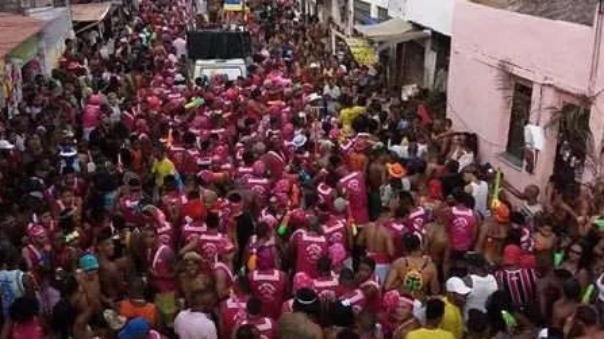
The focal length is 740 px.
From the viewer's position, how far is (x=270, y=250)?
7192 mm

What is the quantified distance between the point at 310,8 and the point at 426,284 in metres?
24.5

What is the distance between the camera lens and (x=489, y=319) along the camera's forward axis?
5.97m

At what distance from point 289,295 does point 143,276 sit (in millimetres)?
1628

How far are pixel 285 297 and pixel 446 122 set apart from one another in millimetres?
6206

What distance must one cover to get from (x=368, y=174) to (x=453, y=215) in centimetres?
206

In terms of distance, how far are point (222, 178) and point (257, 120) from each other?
11.5 feet

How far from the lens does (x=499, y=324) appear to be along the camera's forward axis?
611 centimetres

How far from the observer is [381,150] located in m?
10.1

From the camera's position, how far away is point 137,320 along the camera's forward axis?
5647mm

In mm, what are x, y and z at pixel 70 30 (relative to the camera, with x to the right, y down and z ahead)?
(-6443, -3880, 20749)

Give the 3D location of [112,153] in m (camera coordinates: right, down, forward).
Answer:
(-2.83, -0.24, 11.14)

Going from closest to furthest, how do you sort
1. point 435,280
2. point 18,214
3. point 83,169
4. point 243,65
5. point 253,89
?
point 435,280, point 18,214, point 83,169, point 253,89, point 243,65

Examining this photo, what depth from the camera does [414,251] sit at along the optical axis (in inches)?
270

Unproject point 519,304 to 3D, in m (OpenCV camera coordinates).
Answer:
(1.86, 1.15, 6.35)

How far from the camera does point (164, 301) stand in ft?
23.2

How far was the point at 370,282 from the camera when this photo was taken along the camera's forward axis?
6.47m

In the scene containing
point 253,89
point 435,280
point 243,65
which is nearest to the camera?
point 435,280

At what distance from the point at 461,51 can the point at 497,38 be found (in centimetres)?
135

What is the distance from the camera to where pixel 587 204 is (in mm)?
8873

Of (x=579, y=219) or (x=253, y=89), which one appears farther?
(x=253, y=89)

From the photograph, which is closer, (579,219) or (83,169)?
(579,219)

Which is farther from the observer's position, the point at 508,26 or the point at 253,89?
the point at 253,89
